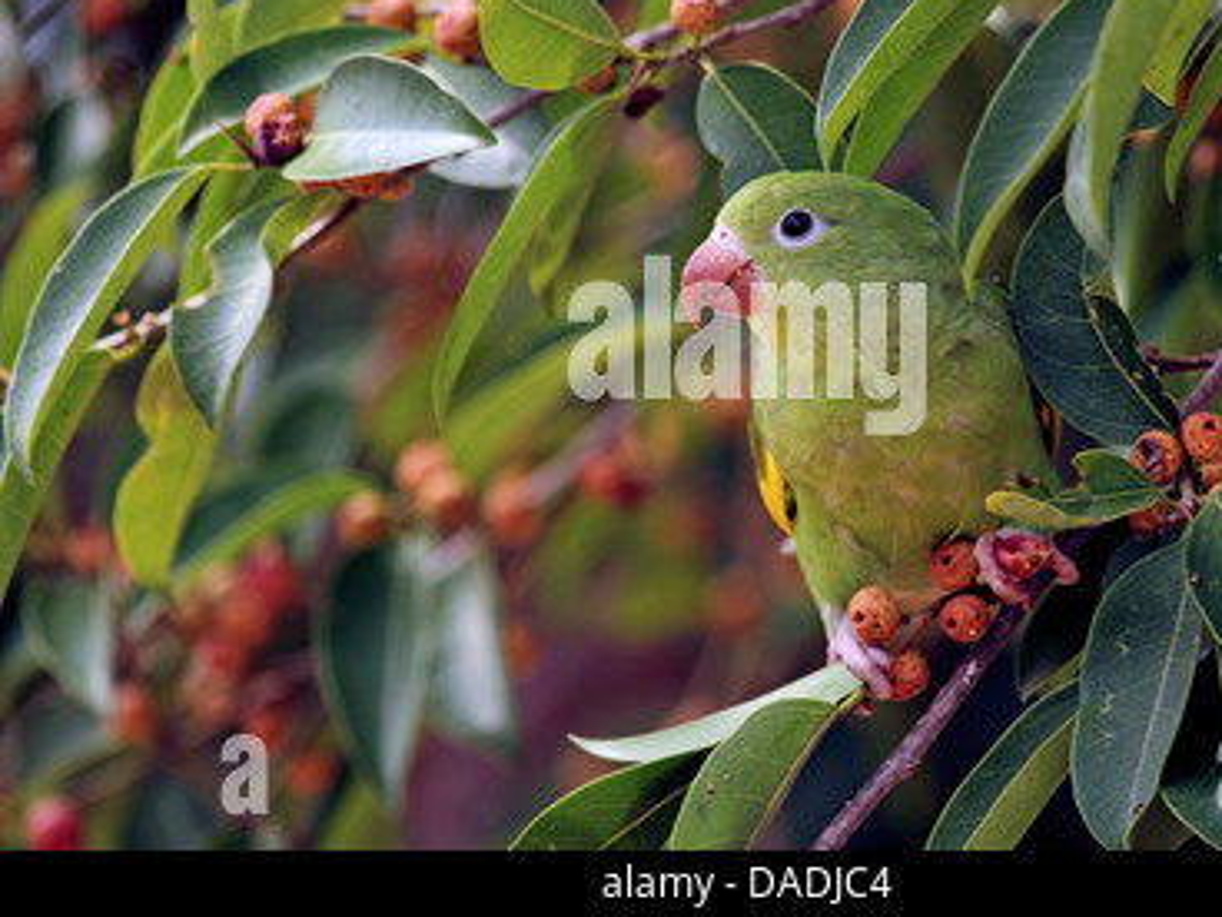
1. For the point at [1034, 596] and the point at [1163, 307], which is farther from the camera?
The point at [1163, 307]
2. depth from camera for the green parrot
56 centimeters
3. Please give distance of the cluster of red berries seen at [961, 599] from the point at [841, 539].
4 centimeters
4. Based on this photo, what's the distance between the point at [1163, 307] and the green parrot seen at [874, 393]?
18 centimeters
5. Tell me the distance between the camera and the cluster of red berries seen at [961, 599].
55 centimeters
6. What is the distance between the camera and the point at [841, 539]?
58 centimeters
